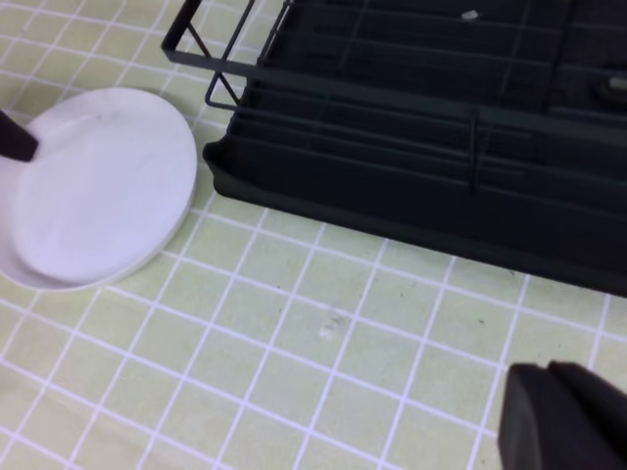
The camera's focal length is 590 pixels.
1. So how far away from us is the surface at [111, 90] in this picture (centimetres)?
52.5 centimetres or so.
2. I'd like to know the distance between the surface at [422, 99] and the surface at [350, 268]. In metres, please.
The distance is about 0.149 metres.
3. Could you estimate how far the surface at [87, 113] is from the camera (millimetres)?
The camera is 530 millimetres from the surface at [87, 113].
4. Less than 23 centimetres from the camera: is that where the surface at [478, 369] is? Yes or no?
No.
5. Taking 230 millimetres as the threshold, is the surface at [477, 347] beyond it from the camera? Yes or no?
Yes.
